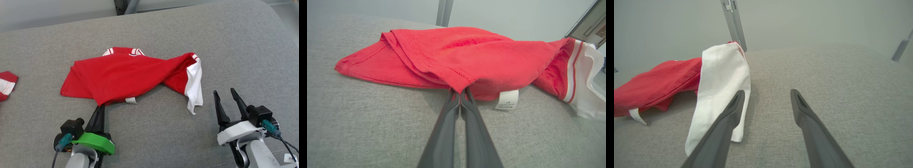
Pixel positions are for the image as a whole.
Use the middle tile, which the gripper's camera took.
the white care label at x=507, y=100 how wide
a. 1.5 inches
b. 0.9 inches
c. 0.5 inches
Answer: b
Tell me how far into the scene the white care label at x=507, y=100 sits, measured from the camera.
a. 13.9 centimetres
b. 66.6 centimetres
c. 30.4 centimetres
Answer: a
